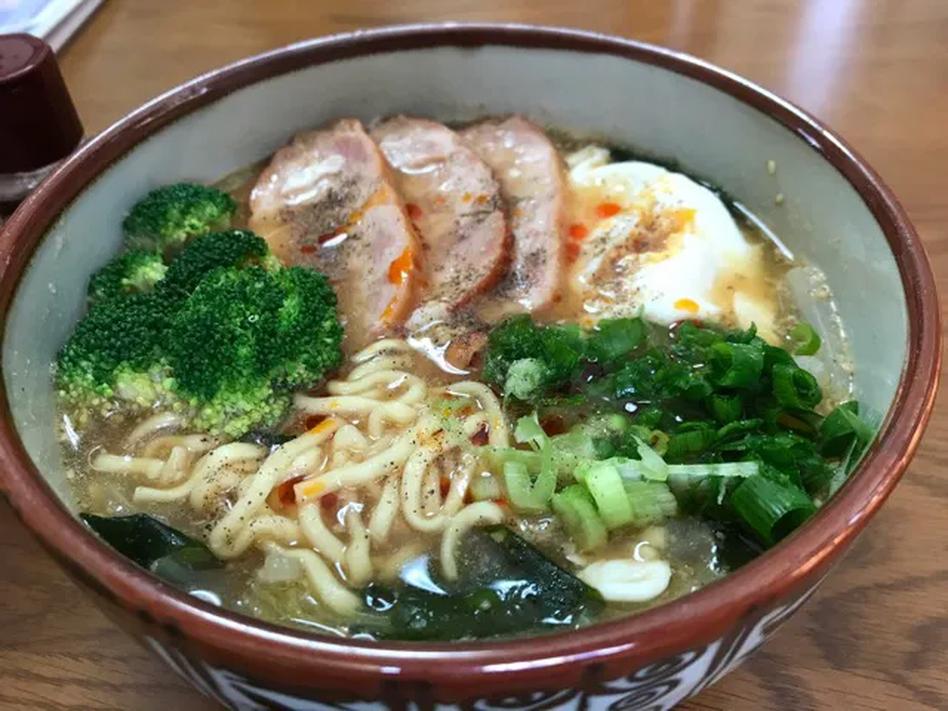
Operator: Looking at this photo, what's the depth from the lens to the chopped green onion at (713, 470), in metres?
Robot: 0.253m.
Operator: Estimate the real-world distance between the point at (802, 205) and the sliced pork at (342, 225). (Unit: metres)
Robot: 0.112m.
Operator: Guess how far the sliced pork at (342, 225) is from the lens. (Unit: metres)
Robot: 0.323m.
